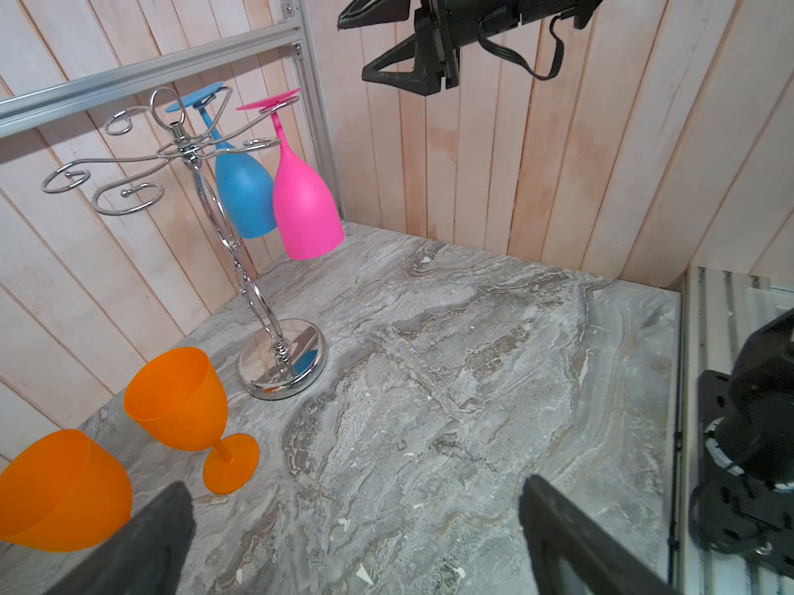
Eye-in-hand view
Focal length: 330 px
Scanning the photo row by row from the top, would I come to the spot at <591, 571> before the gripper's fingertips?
no
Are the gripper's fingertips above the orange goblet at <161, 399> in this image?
no
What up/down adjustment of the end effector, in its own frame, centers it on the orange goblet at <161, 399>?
158 millimetres down
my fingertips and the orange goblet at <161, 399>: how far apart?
around 341 millimetres
